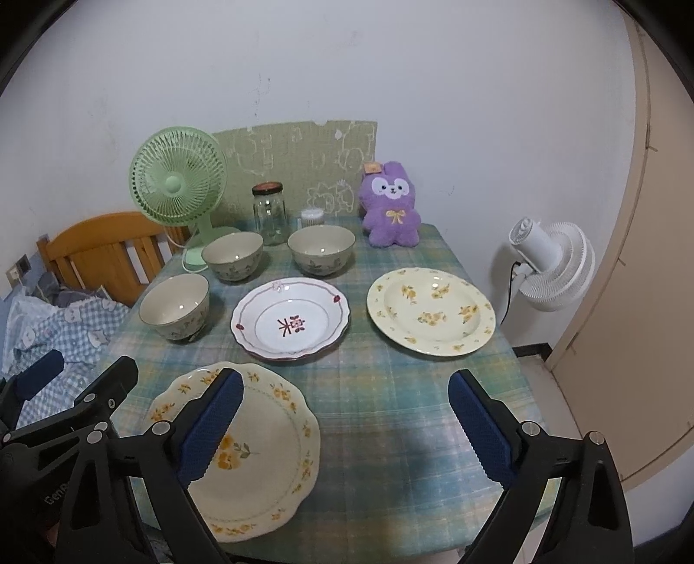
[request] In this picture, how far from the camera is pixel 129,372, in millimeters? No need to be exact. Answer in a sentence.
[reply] The image puts pixel 129,372 at a depth of 111 millimetres.
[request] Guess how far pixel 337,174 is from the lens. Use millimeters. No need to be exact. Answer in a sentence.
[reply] Measured from the camera, pixel 337,174 is 644 millimetres away.
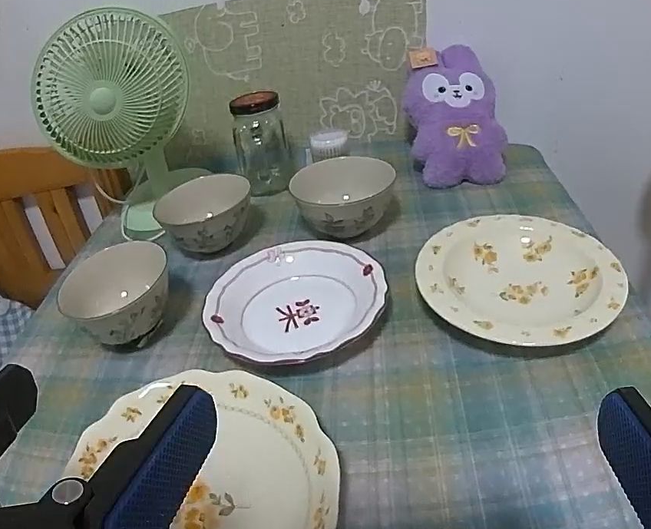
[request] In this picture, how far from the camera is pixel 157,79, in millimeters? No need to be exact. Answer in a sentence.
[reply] The image puts pixel 157,79 at a depth of 517 millimetres.
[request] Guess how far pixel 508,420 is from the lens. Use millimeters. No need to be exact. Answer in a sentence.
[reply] Measured from the camera, pixel 508,420 is 326 millimetres away.
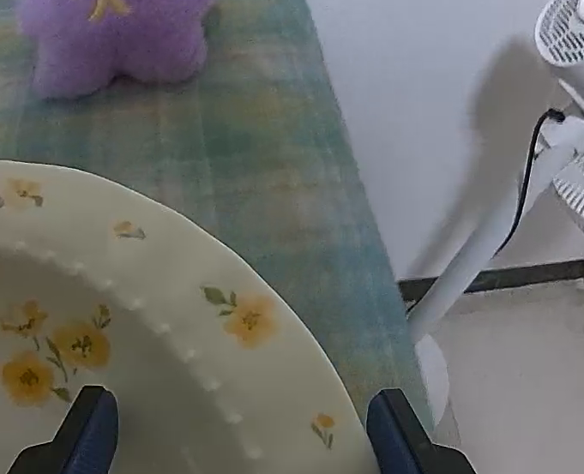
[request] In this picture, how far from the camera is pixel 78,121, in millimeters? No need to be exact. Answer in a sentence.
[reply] The image puts pixel 78,121 at a depth of 317 millimetres.
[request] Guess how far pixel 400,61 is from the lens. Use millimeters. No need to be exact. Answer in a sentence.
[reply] Measured from the camera, pixel 400,61 is 561 millimetres away.
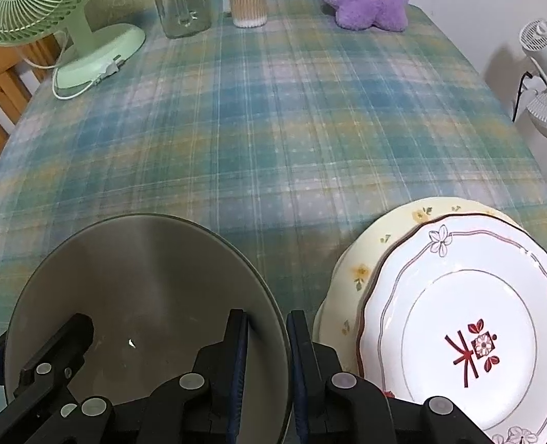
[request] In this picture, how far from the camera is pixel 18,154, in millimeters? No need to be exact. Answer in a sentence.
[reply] The image puts pixel 18,154 at a depth of 322 millimetres.
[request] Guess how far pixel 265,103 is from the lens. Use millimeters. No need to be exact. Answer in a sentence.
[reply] Measured from the camera, pixel 265,103 is 321 millimetres away.
